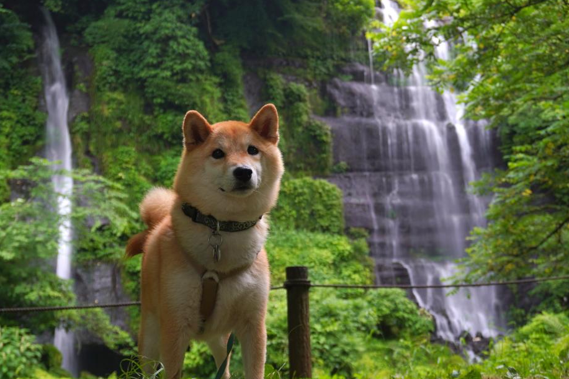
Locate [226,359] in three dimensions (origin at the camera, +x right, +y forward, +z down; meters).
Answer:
(-0.27, 2.52, 0.80)

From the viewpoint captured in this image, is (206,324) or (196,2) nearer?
(206,324)

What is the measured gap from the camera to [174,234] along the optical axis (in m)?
2.56

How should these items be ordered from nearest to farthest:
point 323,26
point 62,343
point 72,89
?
point 62,343
point 72,89
point 323,26

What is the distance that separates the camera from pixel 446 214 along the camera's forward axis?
633 inches

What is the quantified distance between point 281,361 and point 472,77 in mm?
4225

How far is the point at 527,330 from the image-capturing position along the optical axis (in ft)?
28.5

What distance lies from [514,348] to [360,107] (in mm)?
10876

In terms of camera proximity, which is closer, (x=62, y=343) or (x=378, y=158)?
(x=62, y=343)

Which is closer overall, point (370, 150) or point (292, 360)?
point (292, 360)

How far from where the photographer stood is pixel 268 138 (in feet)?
8.76

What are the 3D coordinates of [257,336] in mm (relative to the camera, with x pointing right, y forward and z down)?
(-127, 2527, 699)

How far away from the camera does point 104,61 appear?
14479mm

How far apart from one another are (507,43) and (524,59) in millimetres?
377

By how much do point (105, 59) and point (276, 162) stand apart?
521 inches

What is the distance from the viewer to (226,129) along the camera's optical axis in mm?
2533

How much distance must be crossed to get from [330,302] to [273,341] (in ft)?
5.83

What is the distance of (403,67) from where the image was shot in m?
6.24

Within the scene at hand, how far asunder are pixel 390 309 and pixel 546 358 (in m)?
6.44

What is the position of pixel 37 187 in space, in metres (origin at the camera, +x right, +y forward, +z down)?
(-4.79, 10.44, -0.05)

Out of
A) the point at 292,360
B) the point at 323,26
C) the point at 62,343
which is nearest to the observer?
the point at 292,360

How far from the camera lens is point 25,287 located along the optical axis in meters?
9.20

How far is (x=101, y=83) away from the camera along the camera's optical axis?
14.3 metres
